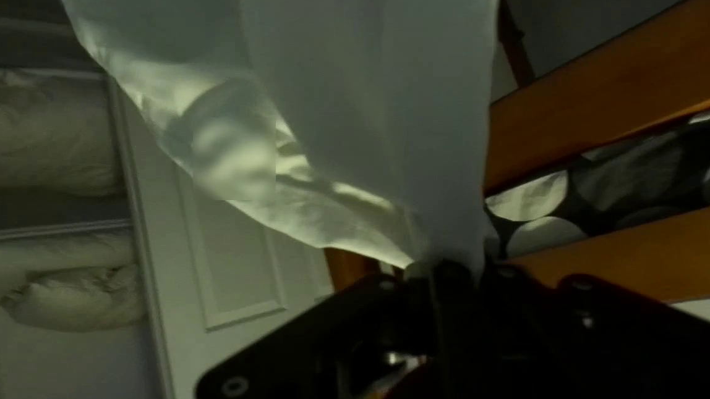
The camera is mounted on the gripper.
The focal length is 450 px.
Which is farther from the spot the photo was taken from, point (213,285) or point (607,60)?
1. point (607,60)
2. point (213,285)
2. point (213,285)
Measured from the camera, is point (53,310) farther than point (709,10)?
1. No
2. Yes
2. Yes
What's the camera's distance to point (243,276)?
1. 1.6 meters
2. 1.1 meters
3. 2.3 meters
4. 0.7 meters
1. 1.6 meters
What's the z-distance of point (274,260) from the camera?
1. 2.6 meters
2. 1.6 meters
2. 1.6 meters
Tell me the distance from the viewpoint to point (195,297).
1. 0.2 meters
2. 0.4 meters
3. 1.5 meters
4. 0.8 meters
3. 1.5 meters
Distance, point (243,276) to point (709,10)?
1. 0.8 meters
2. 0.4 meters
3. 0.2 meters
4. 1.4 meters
4. 1.4 meters
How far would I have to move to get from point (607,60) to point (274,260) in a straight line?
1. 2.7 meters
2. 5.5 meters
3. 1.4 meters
3. 1.4 meters
